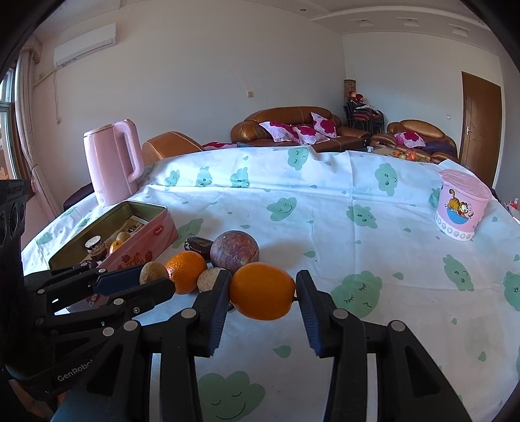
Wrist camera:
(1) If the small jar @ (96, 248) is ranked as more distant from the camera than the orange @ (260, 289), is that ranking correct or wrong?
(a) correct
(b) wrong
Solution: a
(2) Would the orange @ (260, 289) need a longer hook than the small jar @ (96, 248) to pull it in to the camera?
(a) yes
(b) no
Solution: b
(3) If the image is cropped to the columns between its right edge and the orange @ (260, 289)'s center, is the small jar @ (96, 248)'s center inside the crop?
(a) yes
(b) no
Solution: b
